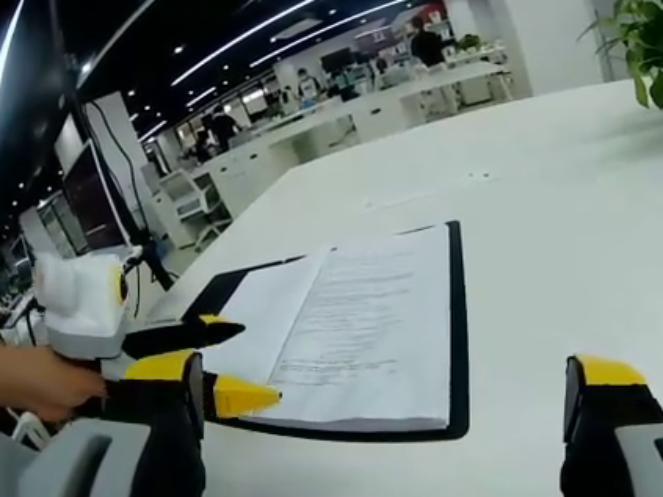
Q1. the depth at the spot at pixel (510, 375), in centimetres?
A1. About 22.4 centimetres.

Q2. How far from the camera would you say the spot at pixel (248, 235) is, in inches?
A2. About 31.2 inches.

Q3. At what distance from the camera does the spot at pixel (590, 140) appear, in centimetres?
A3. About 47.0 centimetres.

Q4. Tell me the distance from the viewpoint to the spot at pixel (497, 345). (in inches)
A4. About 10.0 inches.

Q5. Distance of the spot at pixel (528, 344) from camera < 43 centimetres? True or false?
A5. True.

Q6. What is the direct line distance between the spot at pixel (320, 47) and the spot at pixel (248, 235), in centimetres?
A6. About 615.3 centimetres.

